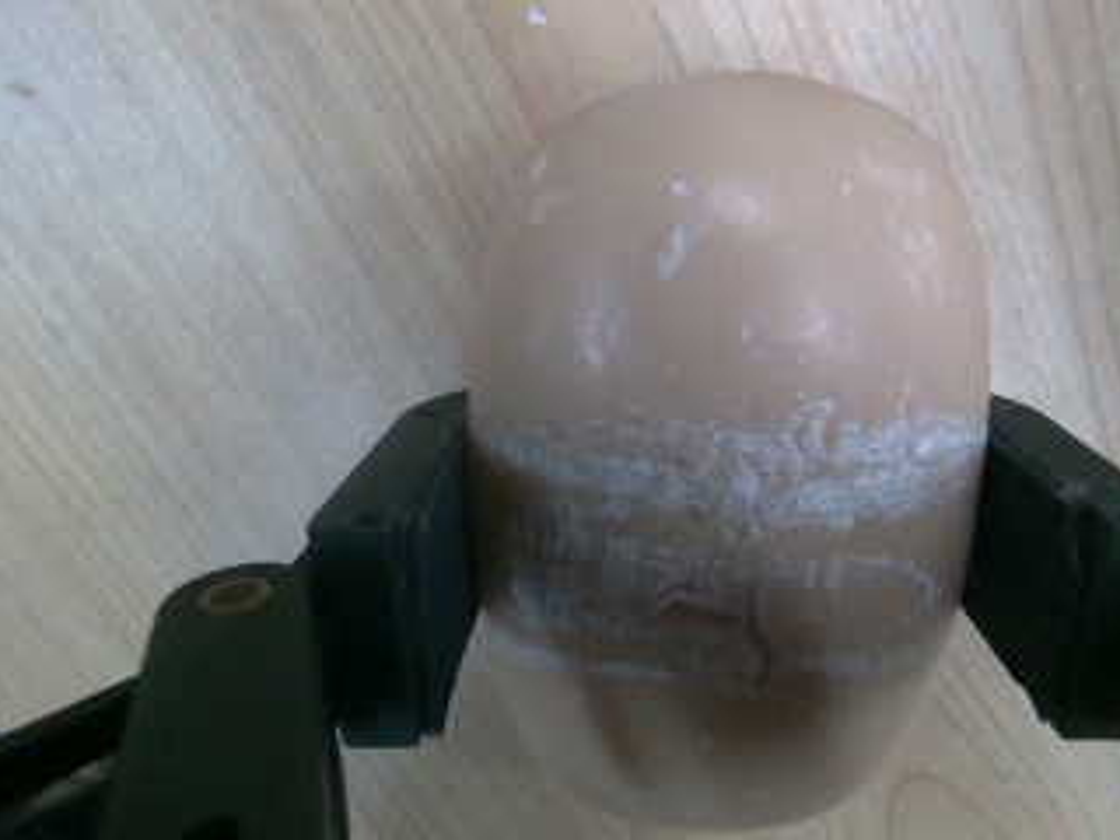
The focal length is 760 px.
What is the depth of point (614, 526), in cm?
6.6
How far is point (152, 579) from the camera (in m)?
0.11
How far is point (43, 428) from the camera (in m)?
0.10
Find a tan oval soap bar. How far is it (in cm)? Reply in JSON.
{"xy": [729, 348], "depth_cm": 6.0}
